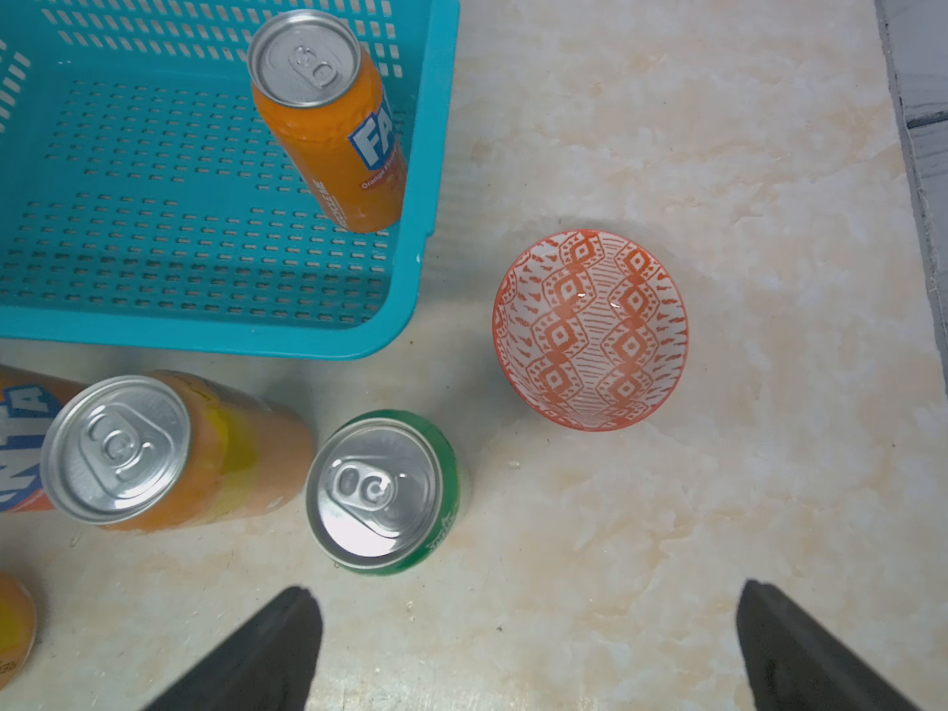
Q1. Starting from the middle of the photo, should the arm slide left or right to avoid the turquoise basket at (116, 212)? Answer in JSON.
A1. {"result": "right"}

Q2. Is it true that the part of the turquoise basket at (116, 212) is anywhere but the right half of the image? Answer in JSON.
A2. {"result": "yes"}

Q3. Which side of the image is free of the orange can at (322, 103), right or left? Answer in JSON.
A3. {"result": "right"}

